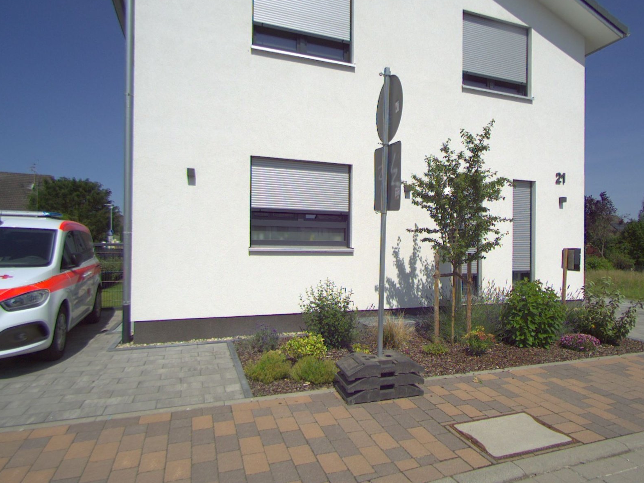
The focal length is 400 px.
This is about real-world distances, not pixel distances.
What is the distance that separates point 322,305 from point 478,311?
243cm

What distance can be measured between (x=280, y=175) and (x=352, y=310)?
2.44m

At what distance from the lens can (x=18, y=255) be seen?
789 cm

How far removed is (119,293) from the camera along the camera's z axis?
5932 millimetres

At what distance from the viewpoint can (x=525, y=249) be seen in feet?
26.5

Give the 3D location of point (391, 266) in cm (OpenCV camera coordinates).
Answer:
(123, 43, 702)

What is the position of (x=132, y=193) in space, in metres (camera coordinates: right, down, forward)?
(-2.62, -0.65, 5.81)

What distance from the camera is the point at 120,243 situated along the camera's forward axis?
5.93 m

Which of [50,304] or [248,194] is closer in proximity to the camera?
[50,304]

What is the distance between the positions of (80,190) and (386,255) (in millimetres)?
37799

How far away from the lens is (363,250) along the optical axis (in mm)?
6845

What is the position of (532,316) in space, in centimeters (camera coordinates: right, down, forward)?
(304, 103, 562)

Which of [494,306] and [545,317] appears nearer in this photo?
[545,317]

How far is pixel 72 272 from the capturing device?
6.11 m

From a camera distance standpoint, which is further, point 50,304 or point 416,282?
point 416,282

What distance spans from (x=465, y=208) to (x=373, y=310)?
2.09 m

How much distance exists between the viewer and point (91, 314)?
7586 millimetres

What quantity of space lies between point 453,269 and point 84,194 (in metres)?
37.4

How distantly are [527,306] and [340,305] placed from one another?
2.65 metres

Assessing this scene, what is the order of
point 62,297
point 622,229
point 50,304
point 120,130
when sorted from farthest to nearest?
point 622,229 → point 120,130 → point 62,297 → point 50,304

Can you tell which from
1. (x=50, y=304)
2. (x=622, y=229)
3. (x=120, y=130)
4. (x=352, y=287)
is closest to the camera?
(x=50, y=304)

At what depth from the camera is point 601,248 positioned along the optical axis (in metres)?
45.9

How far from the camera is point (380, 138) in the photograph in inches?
147
